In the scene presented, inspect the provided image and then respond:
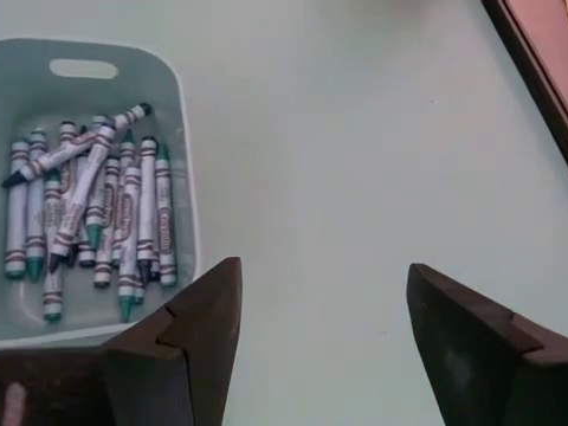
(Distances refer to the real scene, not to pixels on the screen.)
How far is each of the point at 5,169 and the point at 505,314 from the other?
0.249m

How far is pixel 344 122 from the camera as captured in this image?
12.86 inches

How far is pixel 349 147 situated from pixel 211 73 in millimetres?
125

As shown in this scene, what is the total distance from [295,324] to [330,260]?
0.053 m

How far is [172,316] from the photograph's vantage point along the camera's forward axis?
0.235 feet

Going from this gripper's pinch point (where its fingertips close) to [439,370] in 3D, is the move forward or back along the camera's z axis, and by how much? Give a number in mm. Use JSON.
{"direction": "back", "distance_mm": 24}

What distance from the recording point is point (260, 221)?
266 millimetres

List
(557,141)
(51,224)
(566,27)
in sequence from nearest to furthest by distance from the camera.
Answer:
(51,224), (557,141), (566,27)

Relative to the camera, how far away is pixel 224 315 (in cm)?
8.3

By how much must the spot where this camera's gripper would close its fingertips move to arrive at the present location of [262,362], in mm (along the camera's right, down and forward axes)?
(-26, 69, 118)

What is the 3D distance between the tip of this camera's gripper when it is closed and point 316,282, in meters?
0.154

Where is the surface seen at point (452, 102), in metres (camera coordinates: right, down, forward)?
(0.168, -0.110, 0.379)

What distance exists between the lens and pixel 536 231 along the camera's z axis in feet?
1.128

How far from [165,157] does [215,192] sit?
4.0 centimetres

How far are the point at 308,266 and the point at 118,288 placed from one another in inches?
4.66

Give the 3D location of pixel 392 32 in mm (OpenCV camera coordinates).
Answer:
(111, -185, 390)

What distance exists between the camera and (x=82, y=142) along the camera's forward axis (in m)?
0.236

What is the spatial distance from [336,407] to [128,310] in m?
0.133

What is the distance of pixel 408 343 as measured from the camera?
10.27 inches

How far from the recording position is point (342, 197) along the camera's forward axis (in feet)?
0.970

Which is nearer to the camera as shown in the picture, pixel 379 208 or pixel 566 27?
pixel 379 208

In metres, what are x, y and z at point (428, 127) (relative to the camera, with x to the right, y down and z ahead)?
(0.136, -0.080, 0.356)

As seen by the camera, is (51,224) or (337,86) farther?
(337,86)

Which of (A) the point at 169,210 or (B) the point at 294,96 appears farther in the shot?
(B) the point at 294,96

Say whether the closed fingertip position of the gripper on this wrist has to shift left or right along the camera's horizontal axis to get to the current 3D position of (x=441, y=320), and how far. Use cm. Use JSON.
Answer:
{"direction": "right", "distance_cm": 2.1}

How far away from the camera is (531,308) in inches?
12.09

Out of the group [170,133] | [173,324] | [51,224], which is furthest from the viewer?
[170,133]
